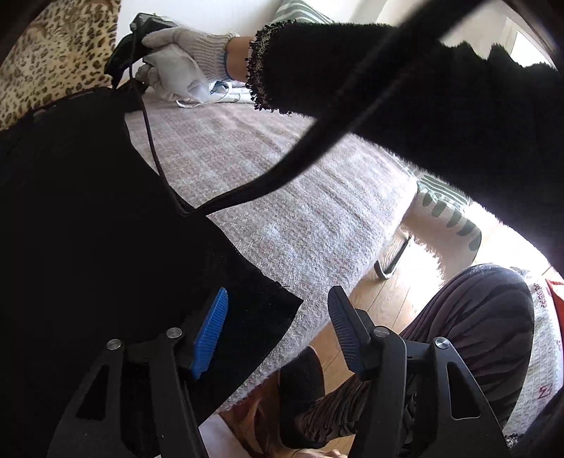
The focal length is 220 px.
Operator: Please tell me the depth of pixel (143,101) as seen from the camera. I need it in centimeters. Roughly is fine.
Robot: It's about 26 cm away.
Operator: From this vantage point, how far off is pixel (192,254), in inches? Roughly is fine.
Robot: About 5 in from the camera.
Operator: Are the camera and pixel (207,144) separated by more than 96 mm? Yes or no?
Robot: yes
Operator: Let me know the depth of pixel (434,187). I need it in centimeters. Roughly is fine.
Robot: 73 cm or so.
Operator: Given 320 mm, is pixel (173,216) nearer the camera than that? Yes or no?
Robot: yes
